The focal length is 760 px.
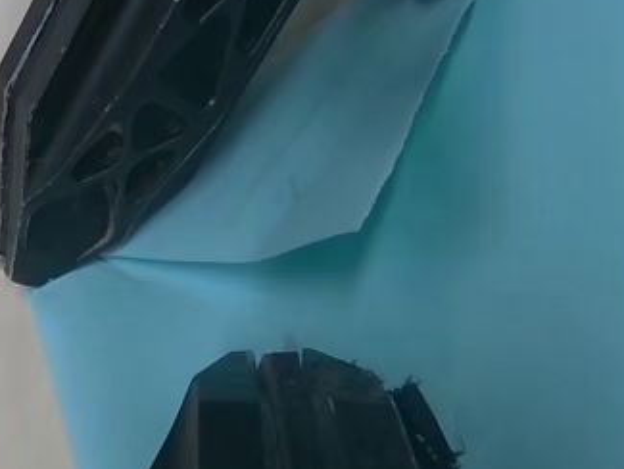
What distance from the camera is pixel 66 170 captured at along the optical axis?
3.82 inches

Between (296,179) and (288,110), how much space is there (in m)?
0.012

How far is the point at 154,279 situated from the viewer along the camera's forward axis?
10.8cm

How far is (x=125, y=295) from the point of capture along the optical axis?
4.26 inches

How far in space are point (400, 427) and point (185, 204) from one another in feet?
0.176

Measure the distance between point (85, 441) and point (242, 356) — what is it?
0.096ft

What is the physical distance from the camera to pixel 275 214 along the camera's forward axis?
0.107 metres

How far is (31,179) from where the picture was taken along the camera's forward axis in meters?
0.096

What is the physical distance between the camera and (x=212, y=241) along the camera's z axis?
10.7 centimetres

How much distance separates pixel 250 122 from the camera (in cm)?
11.5

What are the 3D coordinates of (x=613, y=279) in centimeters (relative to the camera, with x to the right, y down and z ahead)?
(3.4, 0.5, 9.0)

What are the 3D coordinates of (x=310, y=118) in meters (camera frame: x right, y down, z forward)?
(-0.001, -0.017, 0.113)

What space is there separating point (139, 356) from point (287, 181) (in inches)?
1.27

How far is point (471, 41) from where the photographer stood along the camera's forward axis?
0.359 ft

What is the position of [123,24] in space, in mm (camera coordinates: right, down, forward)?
(-23, -26, 93)

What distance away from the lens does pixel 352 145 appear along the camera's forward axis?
109 millimetres

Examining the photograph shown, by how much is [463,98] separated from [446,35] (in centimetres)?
1.0

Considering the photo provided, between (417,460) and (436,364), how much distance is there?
0.026m
